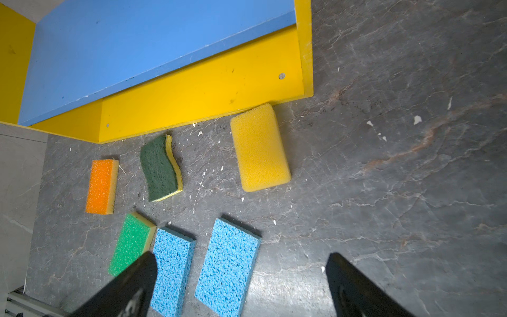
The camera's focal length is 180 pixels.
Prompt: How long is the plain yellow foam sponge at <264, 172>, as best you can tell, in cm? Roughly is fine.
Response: 11 cm

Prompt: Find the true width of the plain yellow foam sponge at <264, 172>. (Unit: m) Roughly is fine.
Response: 0.07 m

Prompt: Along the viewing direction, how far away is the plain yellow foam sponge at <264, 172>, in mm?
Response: 253 mm

